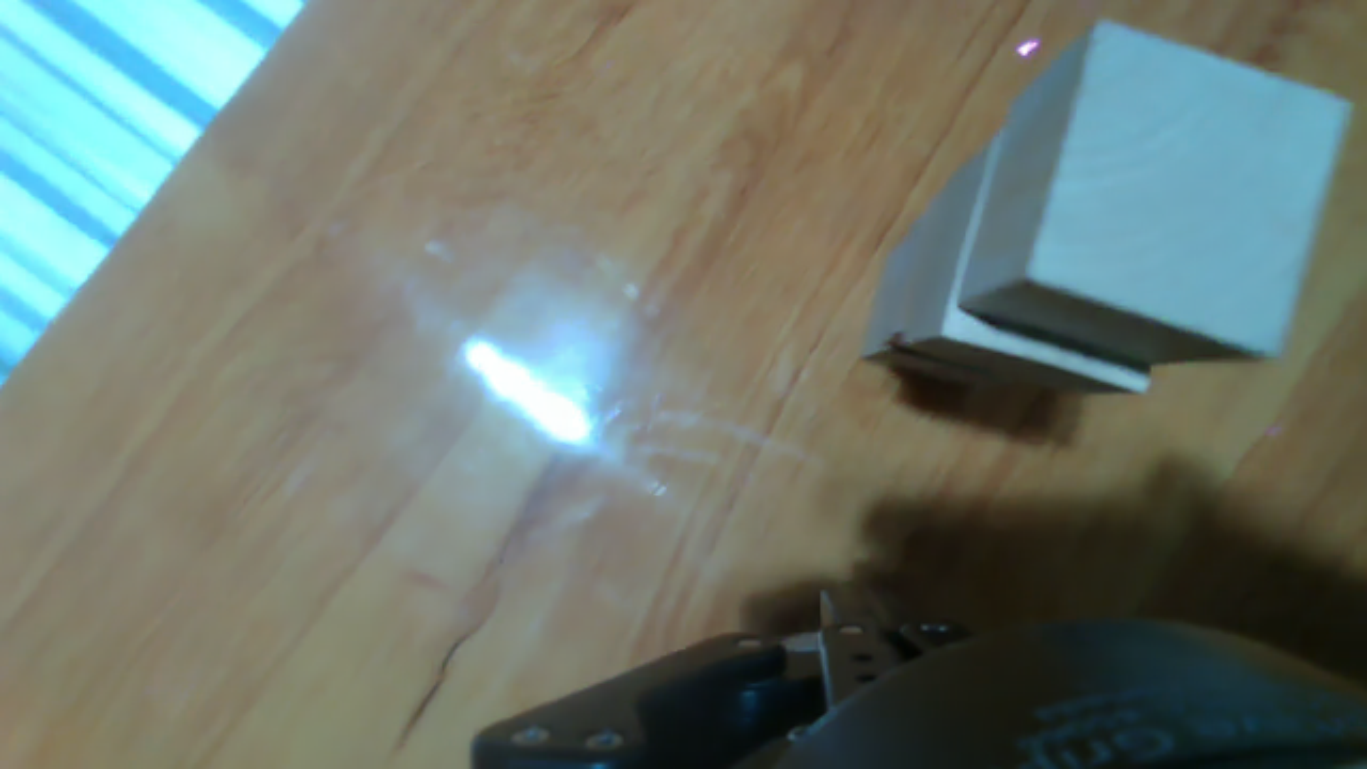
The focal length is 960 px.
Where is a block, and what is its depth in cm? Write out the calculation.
Pixel: (1150, 223)
Endpoints: (997, 158), (1312, 247)
Size in pixels = √((1312 - 997)² + (247 - 158)²) = 327 px
Real size ≈ 6.4 cm
Distance = focal length · real size / size in pixels = 960 · 6.4 / 327 = 18.8 cm
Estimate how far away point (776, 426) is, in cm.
41.4
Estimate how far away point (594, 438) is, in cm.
41.2
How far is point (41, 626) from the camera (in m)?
0.403
